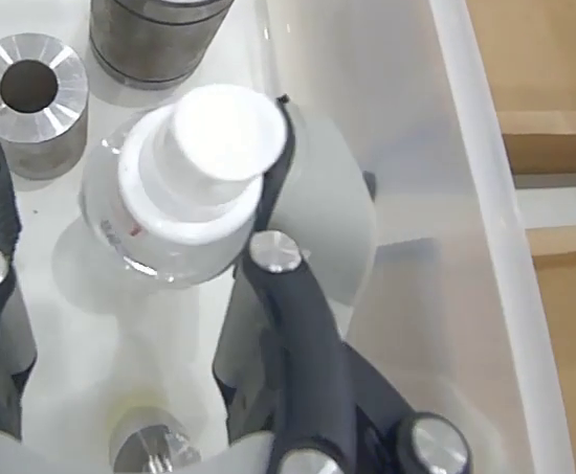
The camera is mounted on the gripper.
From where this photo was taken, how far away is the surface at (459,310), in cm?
Around 14.1 cm
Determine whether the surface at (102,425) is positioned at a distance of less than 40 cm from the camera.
Yes
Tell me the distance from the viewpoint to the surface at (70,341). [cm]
Around 18.1 cm
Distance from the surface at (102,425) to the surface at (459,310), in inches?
Around 4.9 in
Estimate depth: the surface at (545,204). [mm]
Around 259 mm
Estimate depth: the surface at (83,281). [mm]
Around 184 mm
